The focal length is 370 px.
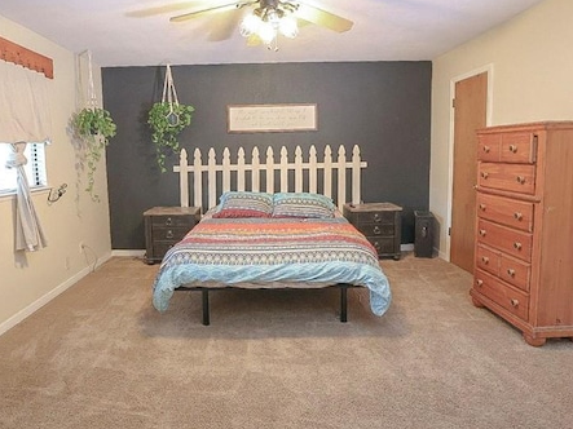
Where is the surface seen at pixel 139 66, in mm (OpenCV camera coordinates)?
(-1778, -1784, 4295)

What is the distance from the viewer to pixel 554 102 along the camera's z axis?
277cm

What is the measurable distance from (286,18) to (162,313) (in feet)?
7.74

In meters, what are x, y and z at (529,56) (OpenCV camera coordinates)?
(1.88, -1.24, 2.97)

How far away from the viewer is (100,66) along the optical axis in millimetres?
4239

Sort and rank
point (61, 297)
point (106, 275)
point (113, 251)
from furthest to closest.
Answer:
point (113, 251), point (106, 275), point (61, 297)

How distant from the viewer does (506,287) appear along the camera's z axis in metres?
2.73

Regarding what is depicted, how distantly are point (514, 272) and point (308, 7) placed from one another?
2.25m

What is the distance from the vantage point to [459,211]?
4.08 metres

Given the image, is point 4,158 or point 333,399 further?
point 4,158

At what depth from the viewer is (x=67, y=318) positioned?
289 centimetres

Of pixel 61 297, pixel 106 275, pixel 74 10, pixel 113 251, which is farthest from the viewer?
pixel 113 251

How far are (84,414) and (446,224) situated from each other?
3874 mm

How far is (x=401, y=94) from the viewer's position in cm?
459

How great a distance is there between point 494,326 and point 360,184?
2.30m

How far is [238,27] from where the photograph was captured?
3056 millimetres

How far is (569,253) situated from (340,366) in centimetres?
158

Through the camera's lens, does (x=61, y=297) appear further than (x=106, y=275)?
No

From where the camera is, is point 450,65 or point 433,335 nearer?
point 433,335

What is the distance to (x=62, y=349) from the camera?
2429mm

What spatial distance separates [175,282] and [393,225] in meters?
2.67

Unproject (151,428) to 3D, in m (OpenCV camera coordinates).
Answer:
(-0.63, 0.99, 1.77)

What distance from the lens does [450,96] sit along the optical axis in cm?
417
